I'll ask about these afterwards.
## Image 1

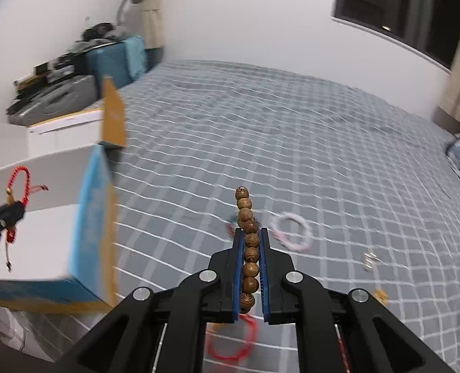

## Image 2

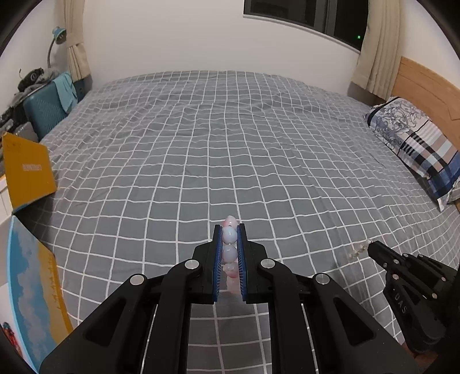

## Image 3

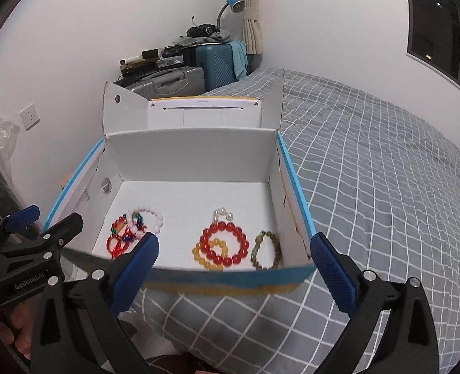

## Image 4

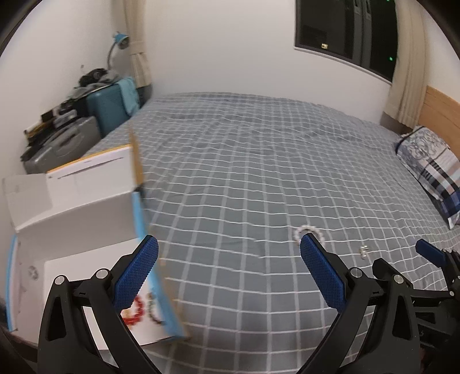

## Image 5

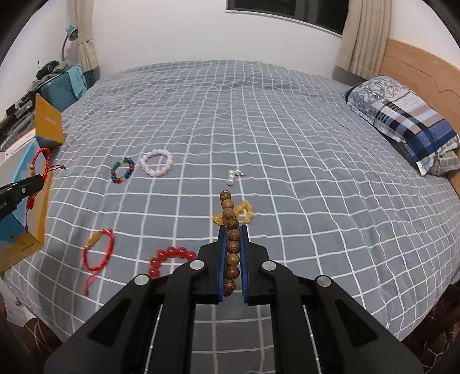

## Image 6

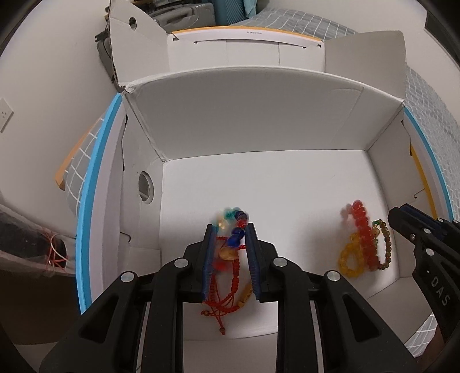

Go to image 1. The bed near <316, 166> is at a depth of forty-nine centimetres.
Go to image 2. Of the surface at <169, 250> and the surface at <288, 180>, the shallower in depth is the surface at <169, 250>.
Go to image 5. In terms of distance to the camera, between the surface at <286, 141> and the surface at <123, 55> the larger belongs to the surface at <123, 55>.
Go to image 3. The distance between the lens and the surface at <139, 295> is twenty-three centimetres.
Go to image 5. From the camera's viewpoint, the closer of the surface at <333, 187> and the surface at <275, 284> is the surface at <275, 284>.
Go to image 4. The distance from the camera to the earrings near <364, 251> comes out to thirty centimetres.
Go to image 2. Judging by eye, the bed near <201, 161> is thirty-nine centimetres from the camera.
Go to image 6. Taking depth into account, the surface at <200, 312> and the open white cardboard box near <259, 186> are sixteen centimetres apart.
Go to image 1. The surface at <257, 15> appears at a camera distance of eighty-four centimetres.
